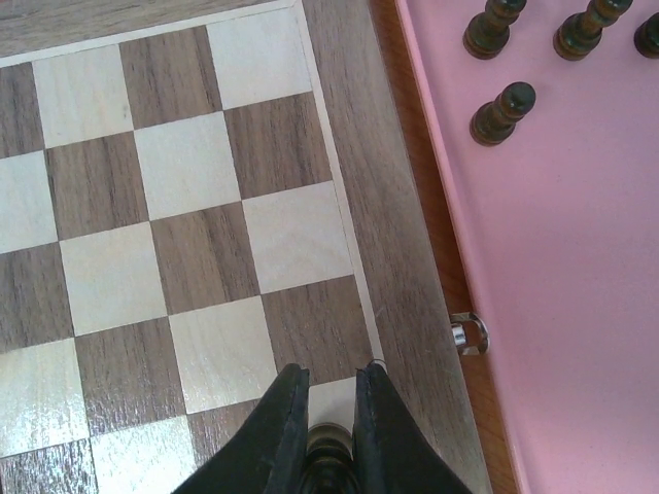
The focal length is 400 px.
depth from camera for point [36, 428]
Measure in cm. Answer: 12.1 centimetres
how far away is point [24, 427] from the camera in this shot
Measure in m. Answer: 0.121 metres
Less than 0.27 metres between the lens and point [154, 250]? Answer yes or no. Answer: yes
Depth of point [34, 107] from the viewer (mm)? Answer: 131 millimetres
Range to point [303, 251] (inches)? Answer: 5.0 inches
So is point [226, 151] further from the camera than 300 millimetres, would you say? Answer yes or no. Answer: no
